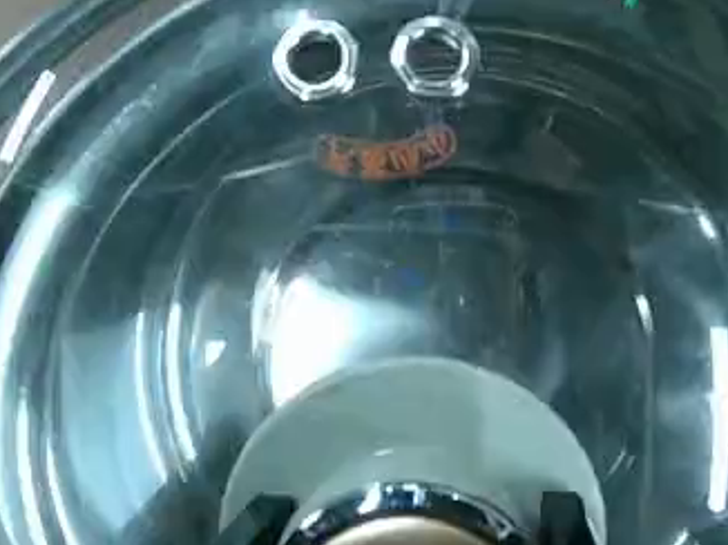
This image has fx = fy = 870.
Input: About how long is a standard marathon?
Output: About 42.2 kilometres
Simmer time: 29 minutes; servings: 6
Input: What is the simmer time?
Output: 29 minutes
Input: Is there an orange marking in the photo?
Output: Yes, there is a curved orange marking.
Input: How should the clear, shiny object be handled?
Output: Grip it gently but firmly and set it down softly, since it looks like glass and could break.
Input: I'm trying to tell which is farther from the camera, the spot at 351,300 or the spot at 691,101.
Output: spot at 351,300
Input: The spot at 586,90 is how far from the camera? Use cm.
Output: 20.1
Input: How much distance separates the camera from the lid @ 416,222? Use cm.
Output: 25.5
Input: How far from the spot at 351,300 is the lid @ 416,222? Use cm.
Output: 3.0
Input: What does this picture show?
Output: It is a close-up of a shiny, see-through round object that looks like a glass lid, with a pale round part at the bottom between two dark gripper fingers.
